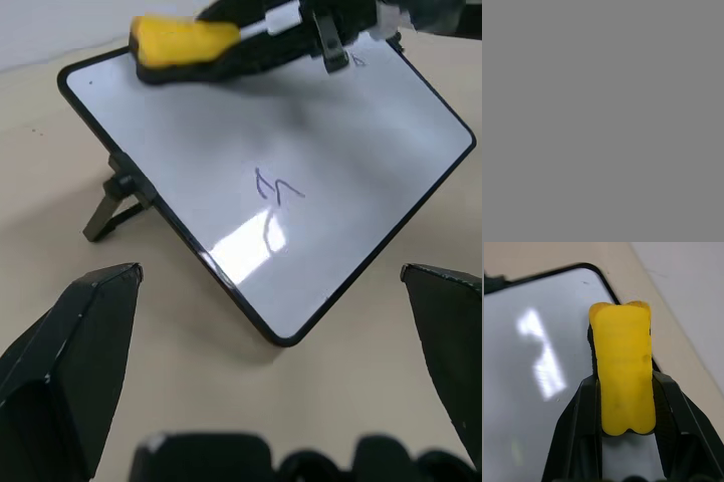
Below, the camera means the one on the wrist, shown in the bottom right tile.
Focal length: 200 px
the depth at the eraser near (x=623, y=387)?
0.087 m
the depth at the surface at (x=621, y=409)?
0.085 m
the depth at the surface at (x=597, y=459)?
0.068 m
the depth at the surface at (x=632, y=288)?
0.145 m
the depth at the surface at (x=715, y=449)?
0.060 m
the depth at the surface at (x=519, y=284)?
0.121 m
